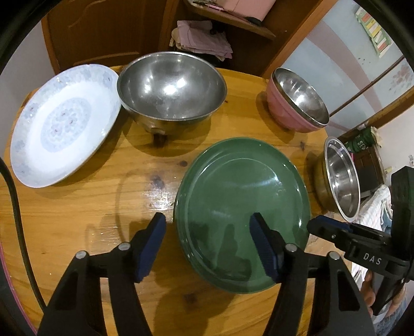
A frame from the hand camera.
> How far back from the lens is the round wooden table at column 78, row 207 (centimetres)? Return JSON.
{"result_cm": 12.4}
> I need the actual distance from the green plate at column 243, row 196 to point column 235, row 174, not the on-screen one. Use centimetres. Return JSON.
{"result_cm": 2.7}
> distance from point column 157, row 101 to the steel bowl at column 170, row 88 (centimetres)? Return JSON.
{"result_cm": 2.4}
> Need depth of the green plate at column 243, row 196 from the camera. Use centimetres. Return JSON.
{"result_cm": 17.4}
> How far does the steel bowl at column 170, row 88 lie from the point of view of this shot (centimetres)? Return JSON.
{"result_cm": 16.3}
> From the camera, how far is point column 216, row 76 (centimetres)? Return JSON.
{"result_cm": 15.6}
